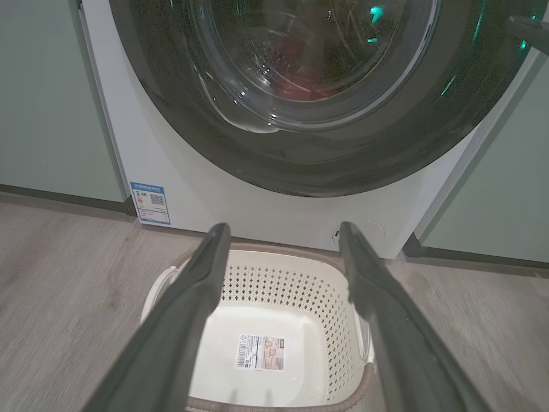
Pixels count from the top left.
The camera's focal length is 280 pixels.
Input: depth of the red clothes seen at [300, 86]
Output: The red clothes seen at [300, 86] appears at a camera distance of 435 mm.
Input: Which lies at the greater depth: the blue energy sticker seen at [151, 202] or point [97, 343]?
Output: Ranking the blue energy sticker seen at [151, 202] and point [97, 343] by depth, the farther comes out as the blue energy sticker seen at [151, 202].
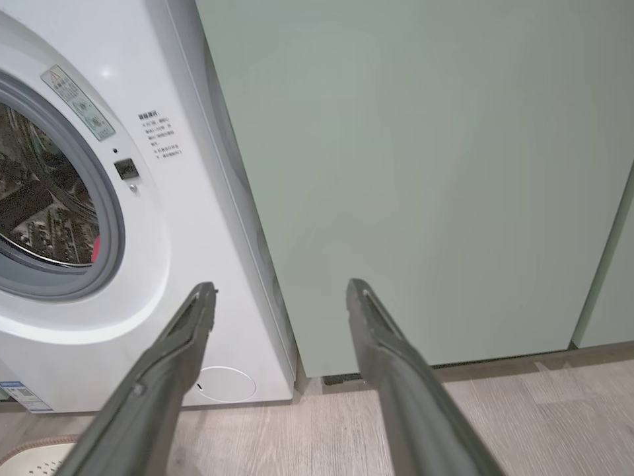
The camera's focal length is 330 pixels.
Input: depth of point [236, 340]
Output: Point [236, 340] appears at a camera distance of 495 mm.
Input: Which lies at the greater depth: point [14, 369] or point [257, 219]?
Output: Ranking point [14, 369] and point [257, 219] by depth, the farther comes out as point [14, 369].
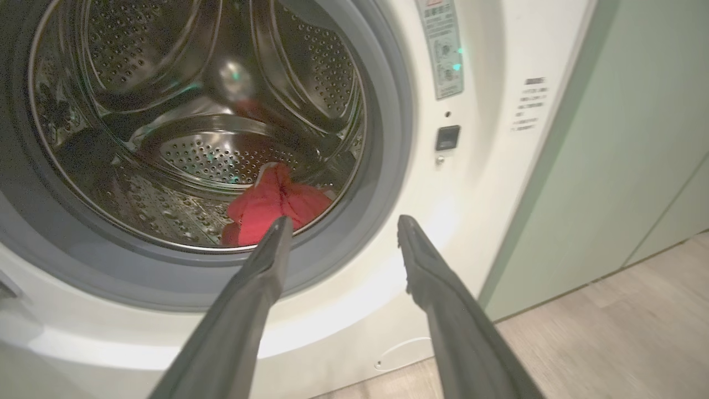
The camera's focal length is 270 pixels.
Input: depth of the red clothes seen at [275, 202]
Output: The red clothes seen at [275, 202] appears at a camera distance of 445 mm.
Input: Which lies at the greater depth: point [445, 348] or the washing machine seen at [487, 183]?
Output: Ranking point [445, 348] and the washing machine seen at [487, 183] by depth, the farther comes out as the washing machine seen at [487, 183].
